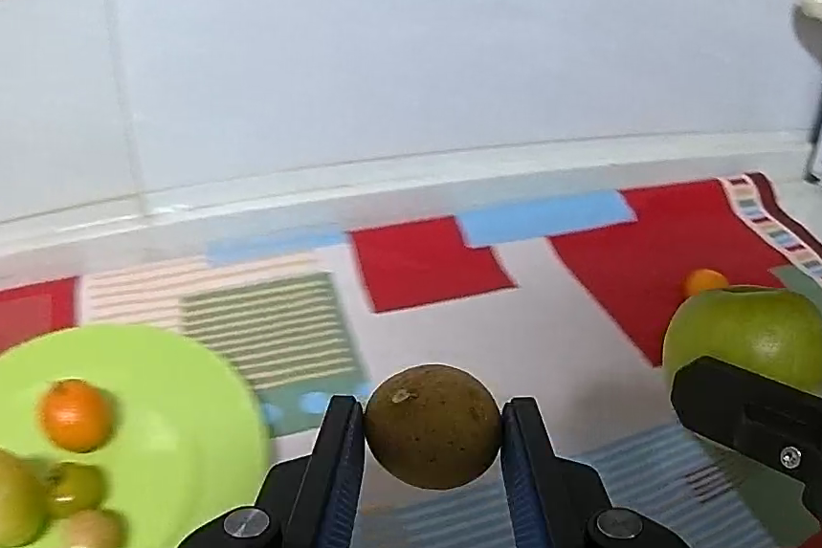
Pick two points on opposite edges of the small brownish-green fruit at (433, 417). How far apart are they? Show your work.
Real size ≈ 2.7 cm
Edges: (433, 364), (433, 489)
Size in the image = 489 - 364 = 125 px
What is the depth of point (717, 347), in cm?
14.0
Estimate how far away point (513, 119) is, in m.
0.468
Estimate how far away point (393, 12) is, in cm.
38.5
